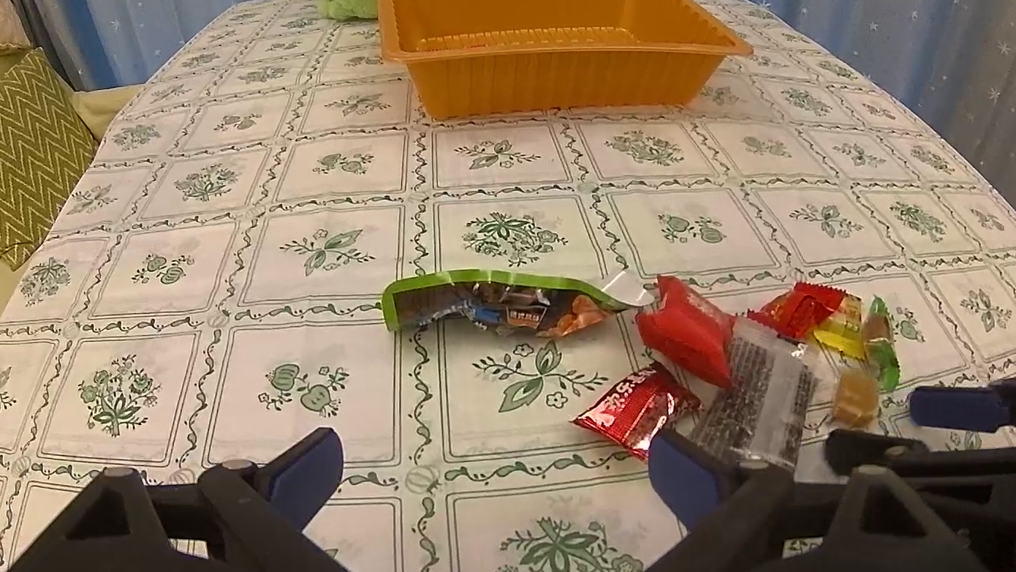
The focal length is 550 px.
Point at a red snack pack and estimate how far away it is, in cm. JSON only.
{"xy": [648, 400], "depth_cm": 19.8}
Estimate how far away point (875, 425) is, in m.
0.20
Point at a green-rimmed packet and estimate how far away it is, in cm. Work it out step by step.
Location: (502, 300)
Edge pixels: (381, 301), (647, 304)
Size in pixels = sqrt((647 - 381)^2 + (304 - 301)^2) = 266 px
True size: about 10.6 cm
Depth = focal length * true size / size in pixels = 550 * 10.6 / 266 = 21.9 cm
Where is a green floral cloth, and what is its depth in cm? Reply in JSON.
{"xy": [193, 317], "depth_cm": 24.6}
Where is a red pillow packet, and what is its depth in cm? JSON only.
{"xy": [806, 304], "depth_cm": 22.4}
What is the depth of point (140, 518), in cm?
6.9
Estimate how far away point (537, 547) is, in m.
0.17
